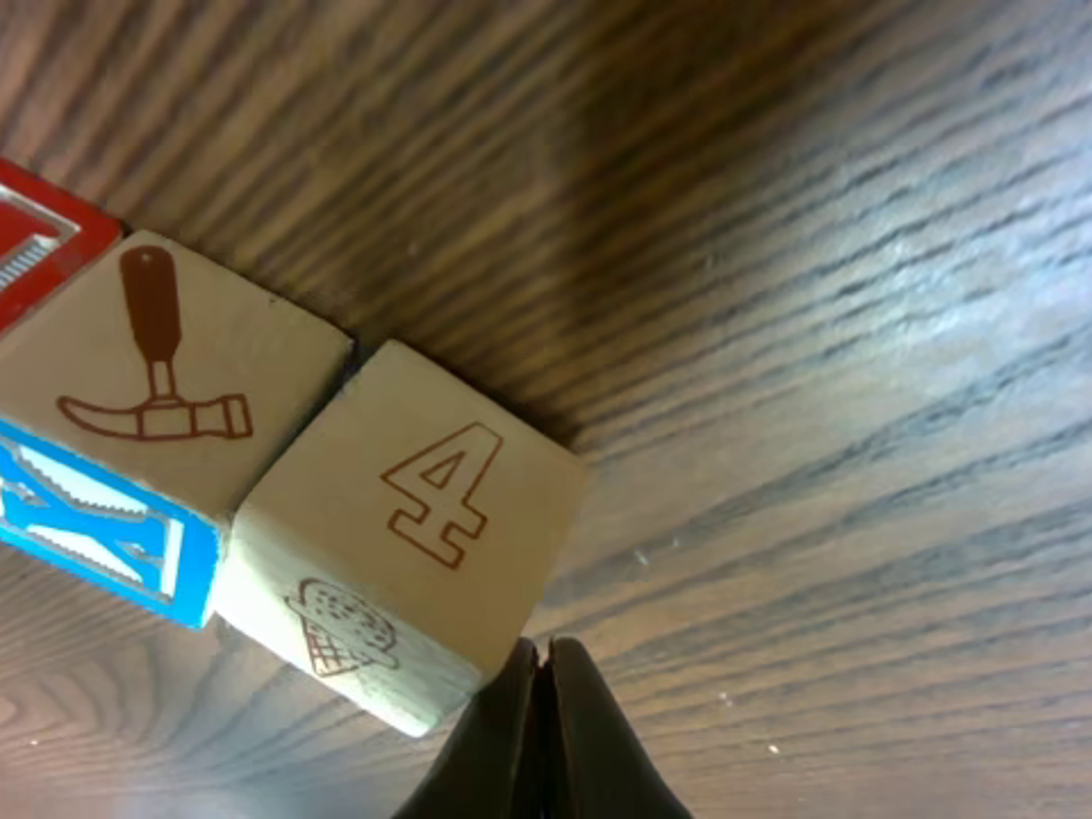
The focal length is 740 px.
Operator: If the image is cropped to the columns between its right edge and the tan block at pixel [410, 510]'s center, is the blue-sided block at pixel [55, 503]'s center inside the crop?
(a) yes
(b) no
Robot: b
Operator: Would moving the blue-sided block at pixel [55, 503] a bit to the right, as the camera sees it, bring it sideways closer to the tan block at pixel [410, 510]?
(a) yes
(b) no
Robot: a
